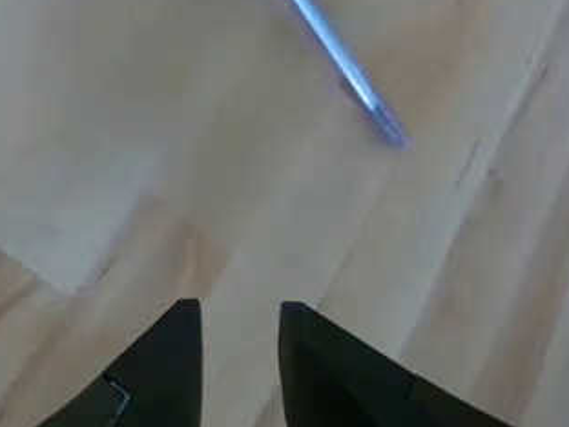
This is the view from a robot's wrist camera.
Seen from the camera, the spot at pixel (389, 229) lies at a depth of twenty-seven centimetres.
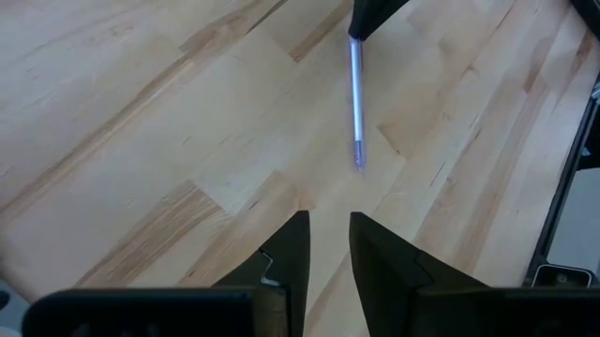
Seen from the camera, the spot at pixel (207, 123) lies at a depth of twenty-one centimetres.
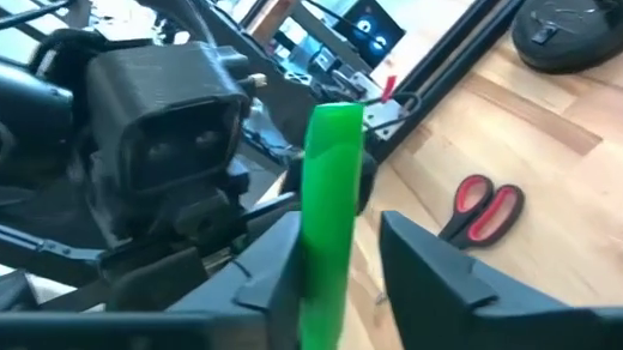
Seen from the camera, the spot at pixel (10, 329) lies at a depth of three centimetres.
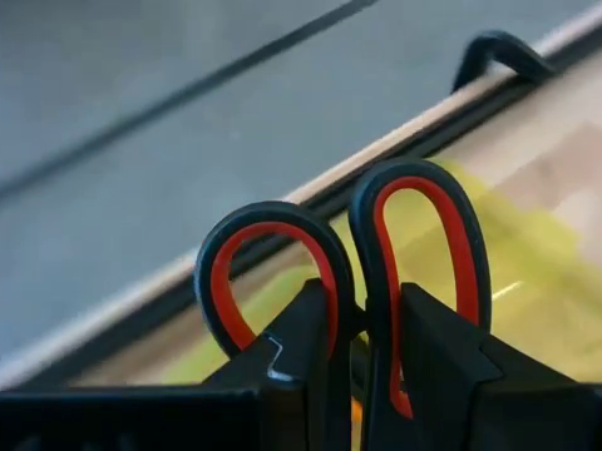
Seen from the camera, the spot at pixel (413, 406) lies at a depth of nine centimetres.
